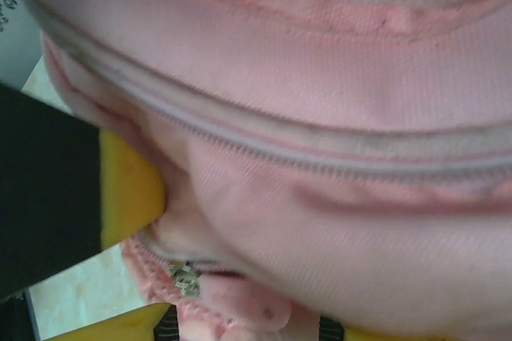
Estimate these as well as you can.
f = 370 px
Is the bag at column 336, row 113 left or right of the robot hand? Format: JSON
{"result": "right"}
